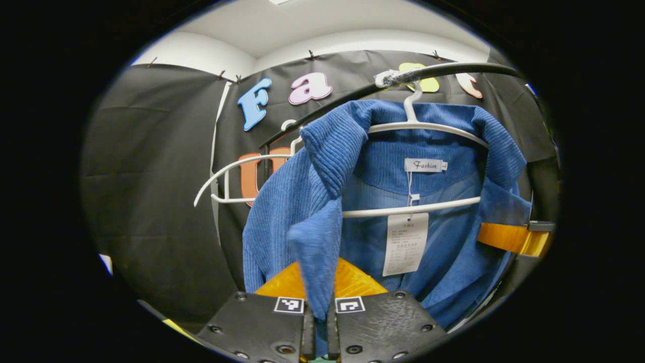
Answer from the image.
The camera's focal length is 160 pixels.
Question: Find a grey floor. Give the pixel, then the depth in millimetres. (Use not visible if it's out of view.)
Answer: not visible

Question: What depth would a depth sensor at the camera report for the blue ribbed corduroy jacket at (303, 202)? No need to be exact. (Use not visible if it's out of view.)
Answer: 138 millimeters

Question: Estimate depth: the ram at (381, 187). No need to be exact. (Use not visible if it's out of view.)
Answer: not visible

